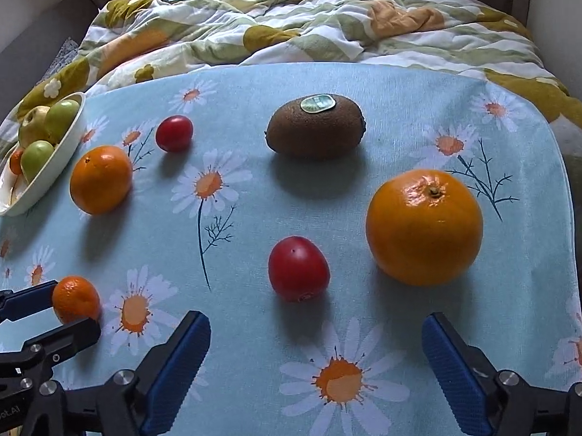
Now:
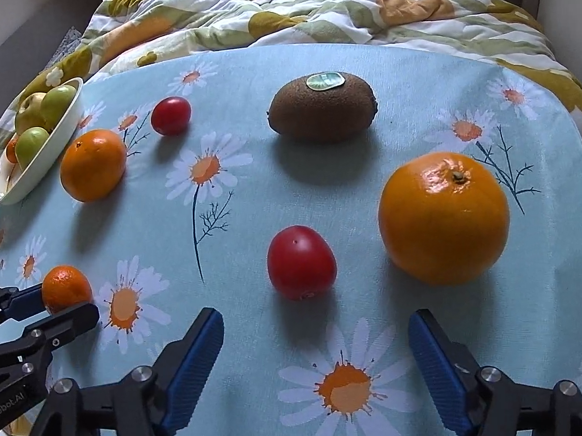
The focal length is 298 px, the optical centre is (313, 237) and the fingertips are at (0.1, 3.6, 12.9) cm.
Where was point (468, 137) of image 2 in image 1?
[450, 151]
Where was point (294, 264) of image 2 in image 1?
[292, 270]
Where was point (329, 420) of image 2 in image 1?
[326, 410]
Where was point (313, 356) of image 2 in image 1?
[311, 352]
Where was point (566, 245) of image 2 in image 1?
[541, 248]
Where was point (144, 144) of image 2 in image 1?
[149, 160]
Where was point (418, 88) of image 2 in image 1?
[404, 106]
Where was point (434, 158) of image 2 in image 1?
[415, 175]
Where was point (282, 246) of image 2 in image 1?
[281, 254]
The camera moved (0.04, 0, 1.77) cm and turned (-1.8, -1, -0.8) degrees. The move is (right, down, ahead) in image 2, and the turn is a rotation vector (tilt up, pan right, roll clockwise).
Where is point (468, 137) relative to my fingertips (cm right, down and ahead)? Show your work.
In image 1: (450, 151)
Lens distortion: too large to triangulate
Estimated depth ≈ 16.8 cm
Right of the camera ≈ 10.2 cm
Down from the camera ≈ -6.5 cm
Offset = (right, down, depth) - fingertips = (10.2, -6.5, 16.8) - (0.1, 3.6, 12.9) = (10.1, -10.1, 3.9) cm
Is that point where the fingertips would close? no
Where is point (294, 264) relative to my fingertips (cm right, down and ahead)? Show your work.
In image 1: (292, 270)
Lens distortion: small
Without the rotation = (292, 270) rotated by (1.8, 1, 0.8) degrees = (297, 260)
Disparity in y = 260 - 264 = -4 px, too small to triangulate
Estimated depth ≈ 12.3 cm
Right of the camera = (x - centre x) × depth / focal length = (294 - 313) × 12.3 / 298 = -0.8 cm
Down from the camera = (y - centre y) × depth / focal length = (264 - 237) × 12.3 / 298 = 1.1 cm
Offset = (right, down, depth) - fingertips = (-0.8, 1.1, 12.3) - (0.1, 3.6, 12.9) = (-0.9, -2.5, -0.6) cm
Is that point where the fingertips would close? no
